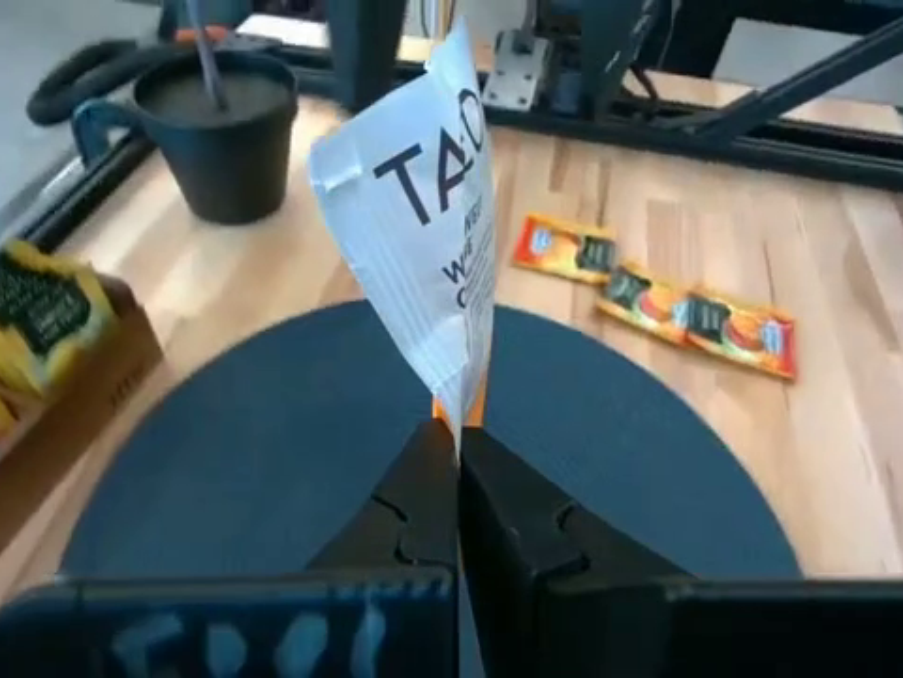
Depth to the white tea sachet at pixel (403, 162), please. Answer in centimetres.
Looks like 9.4 cm.

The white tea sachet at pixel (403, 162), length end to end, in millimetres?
About 54 mm, I think.

